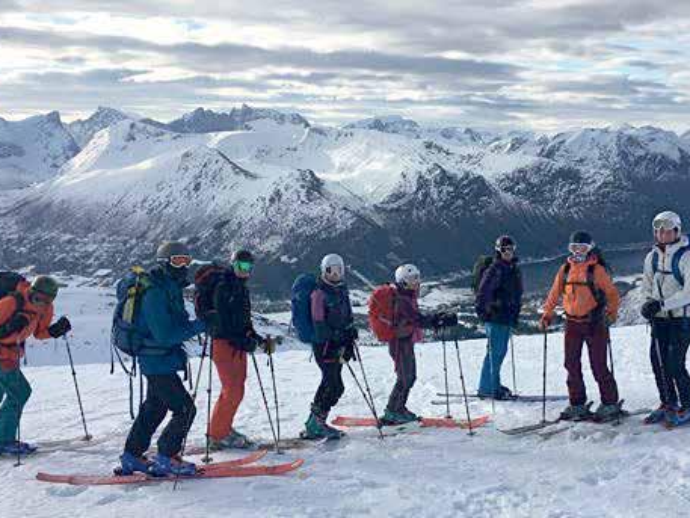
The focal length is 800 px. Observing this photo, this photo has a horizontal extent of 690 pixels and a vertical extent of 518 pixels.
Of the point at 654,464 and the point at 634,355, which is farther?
the point at 634,355

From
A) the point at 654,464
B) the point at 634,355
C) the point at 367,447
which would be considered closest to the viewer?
the point at 654,464

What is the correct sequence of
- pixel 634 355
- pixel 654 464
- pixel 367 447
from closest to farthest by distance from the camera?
pixel 654 464 → pixel 367 447 → pixel 634 355

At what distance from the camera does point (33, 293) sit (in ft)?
40.2

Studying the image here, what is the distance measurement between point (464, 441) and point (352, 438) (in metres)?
1.76

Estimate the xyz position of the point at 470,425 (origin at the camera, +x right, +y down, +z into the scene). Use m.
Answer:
(1.93, 2.56, 12.19)

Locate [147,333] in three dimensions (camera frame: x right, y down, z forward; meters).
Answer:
(-2.54, 0.95, 10.39)

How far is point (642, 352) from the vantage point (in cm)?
1928

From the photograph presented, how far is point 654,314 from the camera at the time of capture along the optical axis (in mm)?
11362

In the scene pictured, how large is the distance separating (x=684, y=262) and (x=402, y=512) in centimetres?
557

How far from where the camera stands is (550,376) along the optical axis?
662 inches

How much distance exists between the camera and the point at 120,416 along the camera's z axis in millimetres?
15365

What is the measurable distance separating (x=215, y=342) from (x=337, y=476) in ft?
8.76

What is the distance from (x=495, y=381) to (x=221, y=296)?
5.77 m

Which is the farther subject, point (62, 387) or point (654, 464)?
point (62, 387)

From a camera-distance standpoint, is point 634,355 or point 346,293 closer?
point 346,293

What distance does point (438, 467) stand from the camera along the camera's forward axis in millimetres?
10464

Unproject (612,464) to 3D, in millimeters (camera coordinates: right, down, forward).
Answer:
(3394, 2610, 9986)

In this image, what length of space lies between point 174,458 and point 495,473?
4.19 meters

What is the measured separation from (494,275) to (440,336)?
66.1 inches

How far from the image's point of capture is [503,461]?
34.4 feet

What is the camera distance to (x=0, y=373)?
12190mm

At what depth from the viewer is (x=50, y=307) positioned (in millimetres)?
12777
